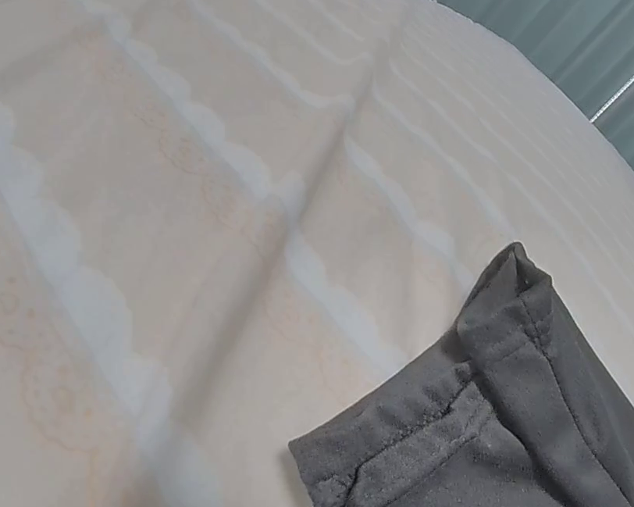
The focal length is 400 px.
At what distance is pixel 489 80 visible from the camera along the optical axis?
1.734 feet

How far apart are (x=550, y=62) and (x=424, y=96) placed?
1397mm

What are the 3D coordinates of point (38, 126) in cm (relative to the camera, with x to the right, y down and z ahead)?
(-9.7, -4.8, 12.7)

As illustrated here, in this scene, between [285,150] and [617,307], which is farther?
[617,307]

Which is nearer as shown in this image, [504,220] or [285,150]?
[285,150]

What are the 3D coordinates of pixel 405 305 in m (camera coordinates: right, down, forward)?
(0.035, 0.020, 0.156)

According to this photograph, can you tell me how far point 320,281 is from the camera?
144mm

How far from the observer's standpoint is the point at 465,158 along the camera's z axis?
0.280 m

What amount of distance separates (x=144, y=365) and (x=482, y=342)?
123 millimetres

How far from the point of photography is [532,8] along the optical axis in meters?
1.320

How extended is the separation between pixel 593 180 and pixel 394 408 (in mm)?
558

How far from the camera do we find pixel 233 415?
9.9 centimetres

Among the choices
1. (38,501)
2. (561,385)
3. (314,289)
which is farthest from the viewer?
(561,385)

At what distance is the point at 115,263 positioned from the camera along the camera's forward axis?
11.0cm

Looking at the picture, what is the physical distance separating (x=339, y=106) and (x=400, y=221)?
7.7cm

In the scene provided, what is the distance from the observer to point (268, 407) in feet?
0.345

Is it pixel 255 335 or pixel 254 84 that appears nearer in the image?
pixel 255 335

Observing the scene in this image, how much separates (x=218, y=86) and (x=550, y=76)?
5.204ft

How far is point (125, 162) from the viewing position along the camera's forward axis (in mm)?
135

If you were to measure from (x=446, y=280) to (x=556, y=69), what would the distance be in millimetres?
1577

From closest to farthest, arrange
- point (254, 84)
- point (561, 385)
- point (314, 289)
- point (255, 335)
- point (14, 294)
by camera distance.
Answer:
point (14, 294), point (255, 335), point (314, 289), point (561, 385), point (254, 84)

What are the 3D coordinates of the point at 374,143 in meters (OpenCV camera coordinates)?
(0.031, -0.062, 0.226)

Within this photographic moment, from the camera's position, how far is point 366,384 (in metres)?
0.124
